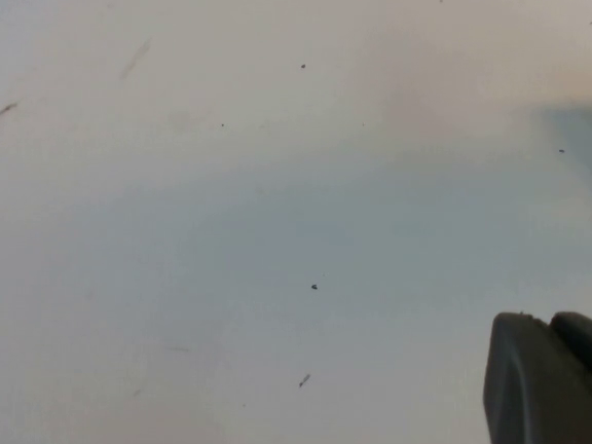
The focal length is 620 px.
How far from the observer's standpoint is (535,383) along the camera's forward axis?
0.083 meters

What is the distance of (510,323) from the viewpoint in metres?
0.106

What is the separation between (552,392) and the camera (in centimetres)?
8.0

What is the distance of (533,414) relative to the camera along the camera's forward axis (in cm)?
7.6

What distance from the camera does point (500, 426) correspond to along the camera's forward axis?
10.2 cm

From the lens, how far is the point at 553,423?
0.234 ft
